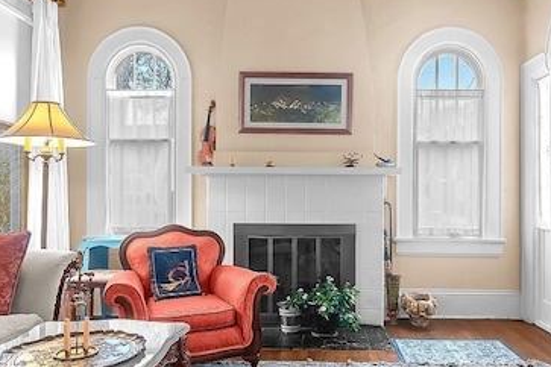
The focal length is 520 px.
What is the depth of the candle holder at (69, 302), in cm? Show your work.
Edge pixels: (70, 277), (76, 360)
Actual size ≈ 27.7 cm
Apparent size = sqrt((76 - 70)^2 + (360 - 277)^2) = 83 px
Distance from the camera = focal length * actual size / apparent size = 520 * 27.7 / 83 = 173.5 cm
